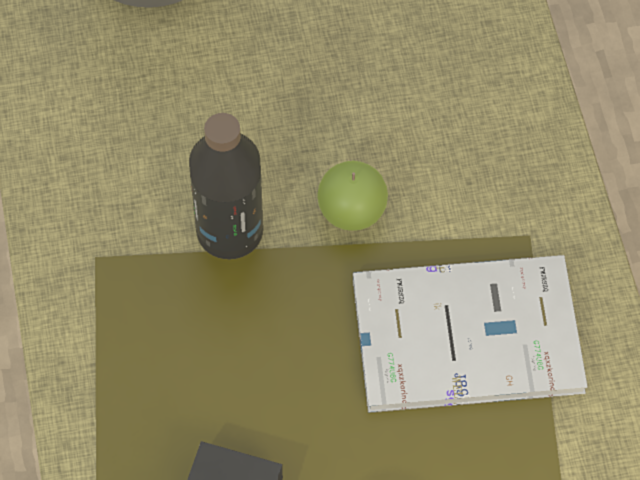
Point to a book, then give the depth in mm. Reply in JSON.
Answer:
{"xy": [468, 333], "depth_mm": 1678}

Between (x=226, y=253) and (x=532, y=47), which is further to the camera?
(x=532, y=47)

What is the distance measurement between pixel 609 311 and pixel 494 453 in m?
0.17

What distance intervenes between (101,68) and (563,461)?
580mm

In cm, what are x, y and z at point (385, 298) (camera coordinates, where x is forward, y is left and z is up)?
(169.4, -5.8, -5.2)

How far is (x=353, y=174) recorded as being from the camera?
1.69 meters

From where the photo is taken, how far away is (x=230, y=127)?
5.206 ft

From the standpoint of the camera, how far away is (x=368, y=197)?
1.70 metres

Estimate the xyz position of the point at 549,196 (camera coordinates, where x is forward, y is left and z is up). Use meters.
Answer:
(1.763, -0.212, 0.040)

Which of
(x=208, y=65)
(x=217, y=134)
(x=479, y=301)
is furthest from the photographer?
(x=208, y=65)

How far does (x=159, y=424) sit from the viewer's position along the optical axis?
165.0 cm

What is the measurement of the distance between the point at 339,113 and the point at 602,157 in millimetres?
912

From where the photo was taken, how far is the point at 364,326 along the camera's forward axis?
66.16 inches

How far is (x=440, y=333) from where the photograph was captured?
66.05 inches

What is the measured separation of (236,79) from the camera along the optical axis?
1822mm

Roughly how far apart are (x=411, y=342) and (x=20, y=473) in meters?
0.89

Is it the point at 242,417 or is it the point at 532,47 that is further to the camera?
the point at 532,47

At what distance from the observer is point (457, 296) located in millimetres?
1695
